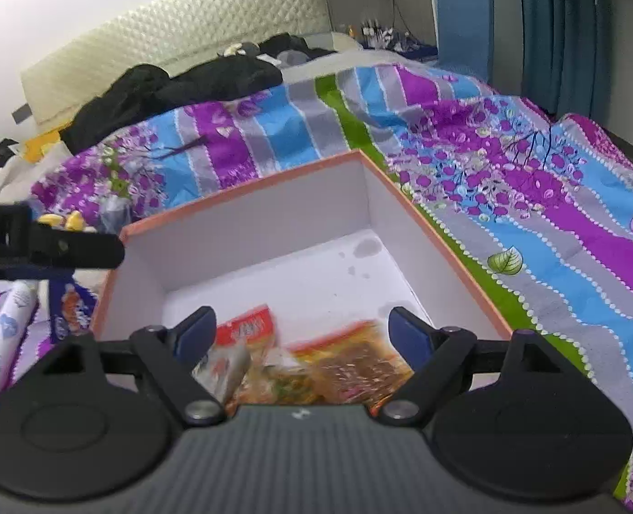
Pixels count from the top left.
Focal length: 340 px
(1) So how far is the spot at <246, 17> from the spot at <106, 177>? In m, please.
Solution: 1.420 metres
(2) Which of the spot at <246, 17> or the spot at <106, 177> is the shorter distance from the camera?
Solution: The spot at <106, 177>
(3) is the spot at <444, 62> closer than 3 metres to the camera
Solution: Yes
(4) Please tell me the depth of the spot at <497, 357> as seen from the camera. In m, please.
Solution: 0.084 metres
(5) I'm trying to tell which is farther from the camera, the spot at <477, 238> or the spot at <225, 490>.
Solution: The spot at <477, 238>
(6) Checking: how far is the spot at <286, 60> from my camera right now? In m, please.
Solution: 1.085 metres
(7) Judging from the image, how far is the spot at <444, 62> from the spot at <225, 490>? In m, please.
Solution: 1.860 metres
